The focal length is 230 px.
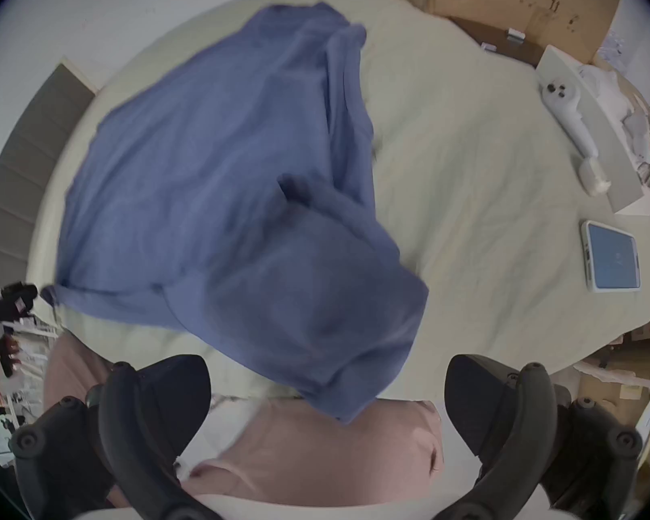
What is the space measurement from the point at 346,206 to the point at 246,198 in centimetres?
9.3

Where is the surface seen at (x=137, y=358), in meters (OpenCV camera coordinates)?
(-0.229, 0.123, 0.203)

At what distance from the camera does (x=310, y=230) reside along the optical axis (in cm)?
17.9

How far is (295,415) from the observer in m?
0.165

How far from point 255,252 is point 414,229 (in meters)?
0.130

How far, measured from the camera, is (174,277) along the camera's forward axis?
0.197m

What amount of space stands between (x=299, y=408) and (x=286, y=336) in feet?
0.222

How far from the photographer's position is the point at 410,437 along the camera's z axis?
0.450 ft

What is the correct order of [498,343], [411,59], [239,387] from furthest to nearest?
[411,59] > [239,387] > [498,343]

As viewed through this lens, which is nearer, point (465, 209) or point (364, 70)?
point (465, 209)

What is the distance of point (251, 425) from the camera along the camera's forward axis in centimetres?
17.3

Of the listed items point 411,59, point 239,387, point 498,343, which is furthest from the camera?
point 411,59

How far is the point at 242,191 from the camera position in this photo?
0.198m

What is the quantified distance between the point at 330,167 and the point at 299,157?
0.031 meters

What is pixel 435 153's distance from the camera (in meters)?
0.177

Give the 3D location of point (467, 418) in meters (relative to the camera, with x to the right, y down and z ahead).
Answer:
(0.054, 0.061, 0.062)

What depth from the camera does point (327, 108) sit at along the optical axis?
202 mm

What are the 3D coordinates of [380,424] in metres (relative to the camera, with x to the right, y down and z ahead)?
(0.044, 0.130, 0.148)

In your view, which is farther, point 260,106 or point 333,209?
point 260,106

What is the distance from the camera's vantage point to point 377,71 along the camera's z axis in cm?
20.6

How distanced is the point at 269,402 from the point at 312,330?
0.083m

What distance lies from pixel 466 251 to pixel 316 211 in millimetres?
126

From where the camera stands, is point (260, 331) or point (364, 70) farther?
point (364, 70)
